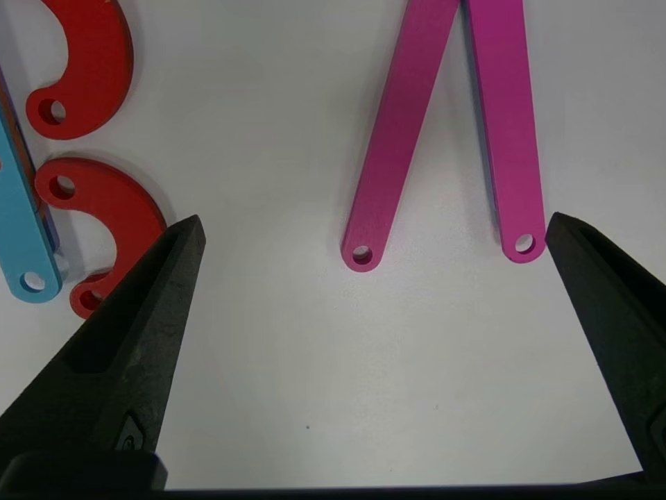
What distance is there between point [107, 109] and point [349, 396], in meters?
It's about 0.174m.

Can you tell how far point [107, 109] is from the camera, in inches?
Roughly 6.8in from the viewpoint.

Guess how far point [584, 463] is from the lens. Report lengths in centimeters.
Somewhere near 26.5cm.

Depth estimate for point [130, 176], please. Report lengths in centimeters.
18.9cm from the camera.

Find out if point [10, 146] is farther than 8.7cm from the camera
Yep.

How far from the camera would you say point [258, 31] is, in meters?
Its depth is about 0.173m.

